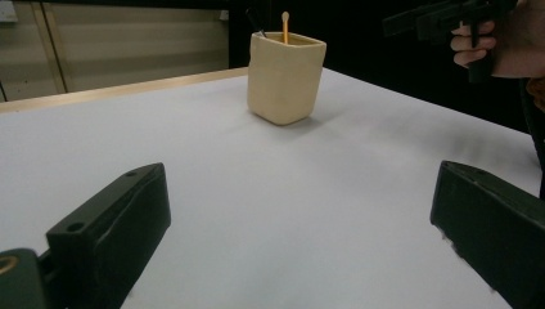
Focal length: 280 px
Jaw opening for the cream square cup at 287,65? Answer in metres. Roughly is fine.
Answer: 0.10 m.
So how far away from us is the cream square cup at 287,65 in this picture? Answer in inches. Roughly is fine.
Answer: 14 in.
